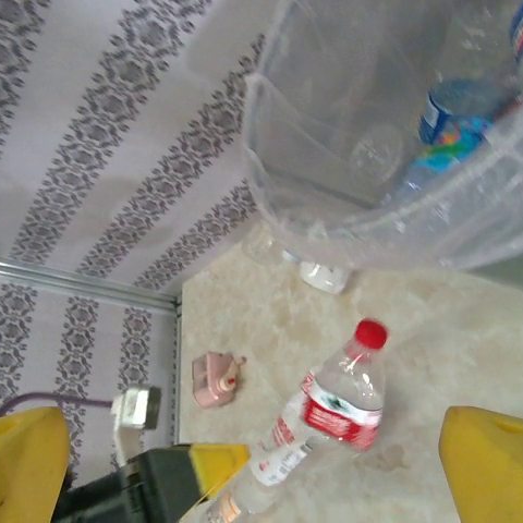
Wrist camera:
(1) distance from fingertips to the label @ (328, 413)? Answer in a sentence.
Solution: From the end effector fingertips to the label @ (328, 413) it is 41.1 cm.
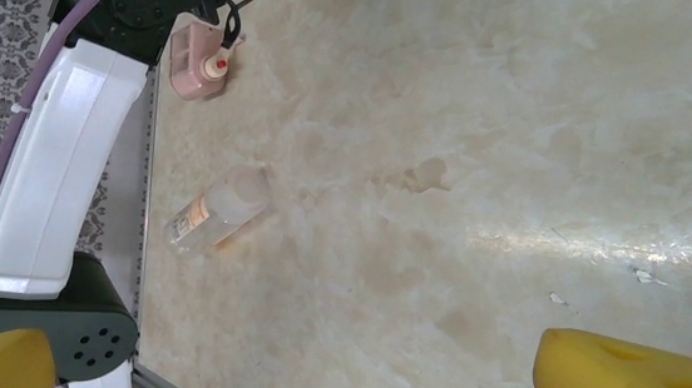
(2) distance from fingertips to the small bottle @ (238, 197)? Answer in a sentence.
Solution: From the end effector fingertips to the small bottle @ (238, 197) it is 43.1 cm.
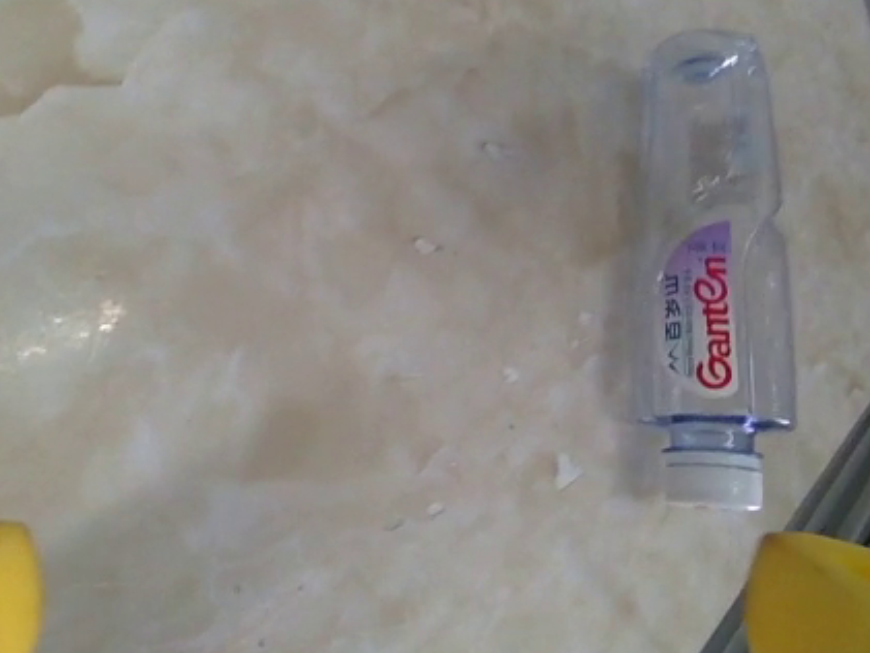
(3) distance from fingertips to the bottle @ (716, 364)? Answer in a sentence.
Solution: From the end effector fingertips to the bottle it is 22.3 cm.
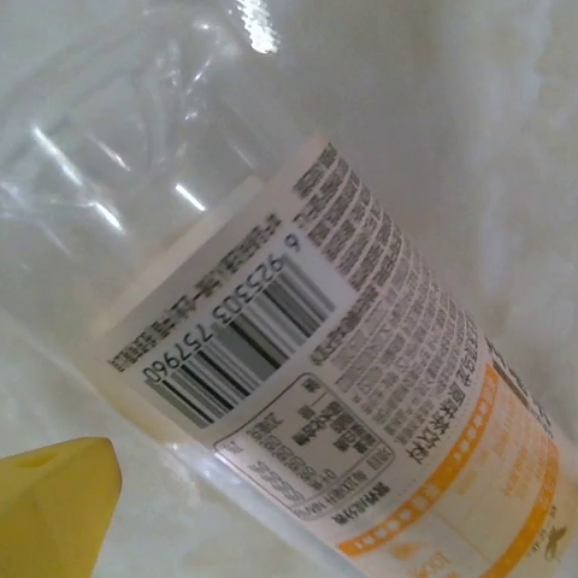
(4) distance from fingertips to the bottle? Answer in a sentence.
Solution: From the end effector fingertips to the bottle it is 2.6 cm.
